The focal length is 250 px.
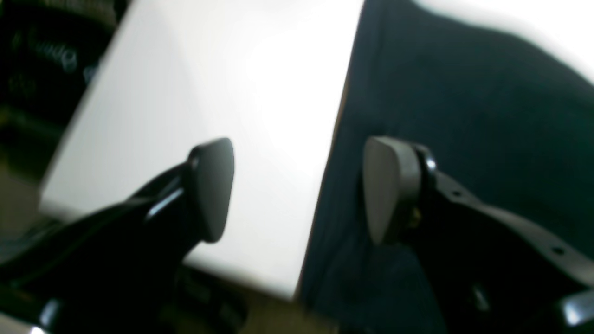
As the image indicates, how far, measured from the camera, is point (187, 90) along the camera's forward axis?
24.0 cm

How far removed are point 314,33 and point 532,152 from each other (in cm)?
26.1

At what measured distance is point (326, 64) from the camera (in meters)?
0.254

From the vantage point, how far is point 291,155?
9.33 inches

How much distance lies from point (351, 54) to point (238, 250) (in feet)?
0.719

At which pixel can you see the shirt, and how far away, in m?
[463, 116], 0.266 m

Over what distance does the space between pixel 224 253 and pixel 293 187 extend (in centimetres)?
8.3

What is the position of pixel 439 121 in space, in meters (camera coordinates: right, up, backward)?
(0.144, 0.051, -0.263)

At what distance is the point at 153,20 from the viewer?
250 mm

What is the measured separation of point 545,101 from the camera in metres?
0.274

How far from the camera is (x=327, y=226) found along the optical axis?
229 millimetres

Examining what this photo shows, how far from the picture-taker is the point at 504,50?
27.9 cm

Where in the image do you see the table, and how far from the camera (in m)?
[222, 83], 0.244 m

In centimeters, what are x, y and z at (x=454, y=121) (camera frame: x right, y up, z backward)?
(16.1, 5.1, -26.5)

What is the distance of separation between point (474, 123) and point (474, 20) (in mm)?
120

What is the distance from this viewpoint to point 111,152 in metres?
0.224
